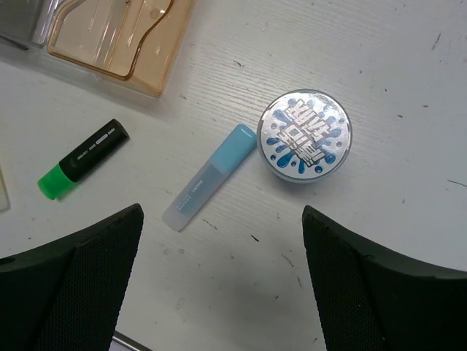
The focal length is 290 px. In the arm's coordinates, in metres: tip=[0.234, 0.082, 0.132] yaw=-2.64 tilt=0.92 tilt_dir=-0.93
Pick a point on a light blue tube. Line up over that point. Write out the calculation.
Light blue tube: at (210, 178)
Where the gripper would land: (249, 200)
Offset right in the image ≈ -0.033 m
Offset up in the image ≈ 0.021 m
Image right, in the arm's axes = (cos(yaw), sin(yaw)) = (cos(-2.64), sin(-2.64)) = (-0.877, -0.481)
Image up, in the arm's axes = (-sin(yaw), cos(yaw)) = (0.481, -0.877)
Move = offset right · image right + offset up · image up = -0.033 · (-0.877, -0.481) + 0.021 · (0.481, -0.877) = (0.039, -0.003) m
New position = tip + move = (0.234, 0.082) + (0.039, -0.003) = (0.273, 0.079) m
Length of the move = √(0.039² + (-0.003)²) = 0.039 m
Already lined up (within 0.02 m)? 0.039 ≥ 0.02, so no
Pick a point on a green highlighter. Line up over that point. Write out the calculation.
Green highlighter: at (84, 159)
Where the gripper would land: (249, 200)
Offset right in the image ≈ -0.163 m
Offset up in the image ≈ 0.038 m
Image right, in the arm's axes = (cos(yaw), sin(yaw)) = (cos(-2.64), sin(-2.64)) = (-0.877, -0.481)
Image up, in the arm's axes = (-sin(yaw), cos(yaw)) = (0.481, -0.877)
Move = offset right · image right + offset up · image up = -0.163 · (-0.877, -0.481) + 0.038 · (0.481, -0.877) = (0.161, 0.045) m
New position = tip + move = (0.234, 0.082) + (0.161, 0.045) = (0.395, 0.127) m
Length of the move = √(0.161² + 0.045²) = 0.167 m
Already lined up (within 0.02 m)? 0.167 ≥ 0.02, so no
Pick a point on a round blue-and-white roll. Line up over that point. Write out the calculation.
Round blue-and-white roll: at (306, 137)
Where the gripper would land: (249, 200)
Offset right in the image ≈ 0.047 m
Offset up in the image ≈ 0.047 m
Image right, in the arm's axes = (cos(yaw), sin(yaw)) = (cos(-2.64), sin(-2.64)) = (-0.877, -0.481)
Image up, in the arm's axes = (-sin(yaw), cos(yaw)) = (0.481, -0.877)
Move = offset right · image right + offset up · image up = 0.047 · (-0.877, -0.481) + 0.047 · (0.481, -0.877) = (-0.019, -0.064) m
New position = tip + move = (0.234, 0.082) + (-0.019, -0.064) = (0.215, 0.018) m
Length of the move = √((-0.019)² + (-0.064)²) = 0.067 m
Already lined up (within 0.02 m)? 0.067 ≥ 0.02, so no
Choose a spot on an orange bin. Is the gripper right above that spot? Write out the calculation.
Orange bin: at (120, 36)
Where the gripper would land: (249, 200)
Offset right in the image ≈ -0.132 m
Offset up in the image ≈ 0.165 m
Image right, in the arm's axes = (cos(yaw), sin(yaw)) = (cos(-2.64), sin(-2.64)) = (-0.877, -0.481)
Image up, in the arm's axes = (-sin(yaw), cos(yaw)) = (0.481, -0.877)
Move = offset right · image right + offset up · image up = -0.132 · (-0.877, -0.481) + 0.165 · (0.481, -0.877) = (0.195, -0.081) m
New position = tip + move = (0.234, 0.082) + (0.195, -0.081) = (0.429, 0.001) m
Length of the move = √(0.195² + (-0.081)²) = 0.211 m
Lined up (within 0.02 m)? 0.211 ≥ 0.02, so no
